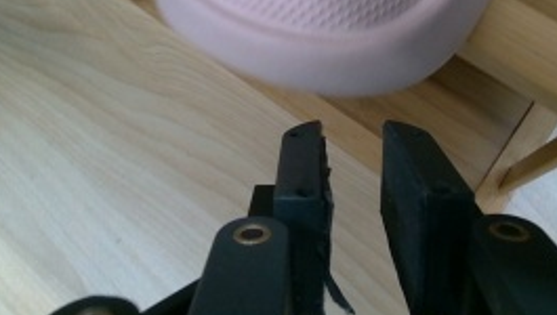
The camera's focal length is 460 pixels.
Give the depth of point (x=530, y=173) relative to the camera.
240 mm.
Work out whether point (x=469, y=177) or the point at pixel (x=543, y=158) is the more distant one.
Point (x=469, y=177).
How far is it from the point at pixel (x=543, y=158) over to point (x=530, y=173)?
14 mm.
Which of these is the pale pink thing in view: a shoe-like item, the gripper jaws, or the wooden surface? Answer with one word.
Shoe
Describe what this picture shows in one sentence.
Two black gripper jaws reach over a light wood-grain surface toward a pale pink item with a rounded edge and a textured inside, which looks like the toe of a slipper, resting on a wooden rack or shelf.
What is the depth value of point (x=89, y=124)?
347 mm.
